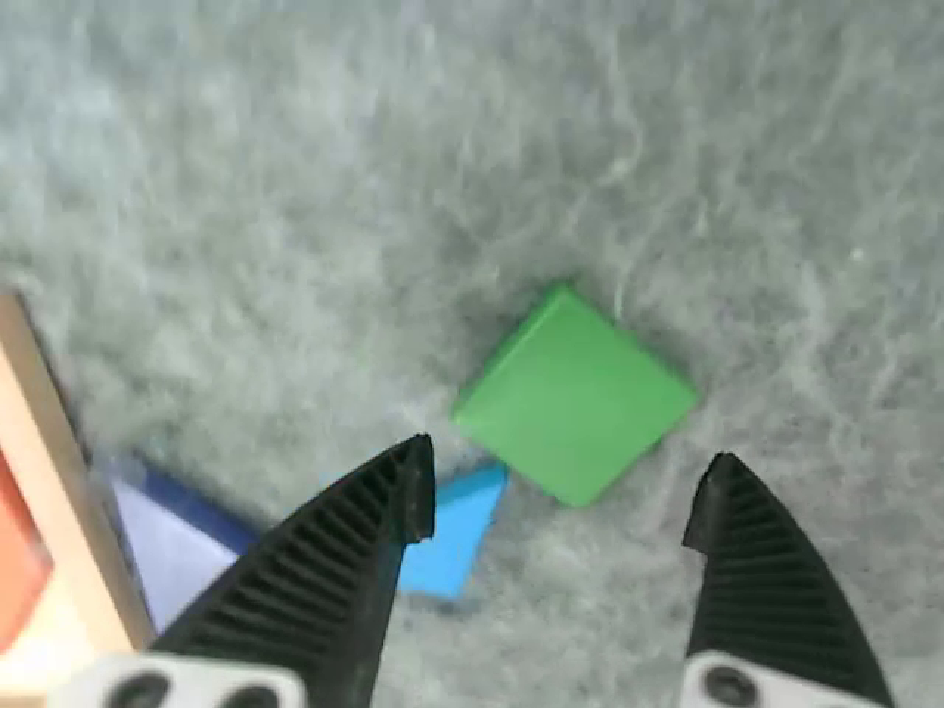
- With the gripper fingers opening to 6 cm, is the green square narrow enough to fit between them?
A. No
B. Yes
- B
- From the blue triangle seen at (437, 564), in which camera directions and by how much does the green square seen at (571, 398) lie? Left/right, up/down, forward/back please.
A. 2.8 cm to the right, 3.8 cm down and 1.8 cm back
B. 2.8 cm to the left, 3.8 cm down and 1.8 cm back
C. 2.8 cm to the left, 3.8 cm up and 1.8 cm back
D. 2.8 cm to the right, 3.8 cm up and 1.8 cm back
- D
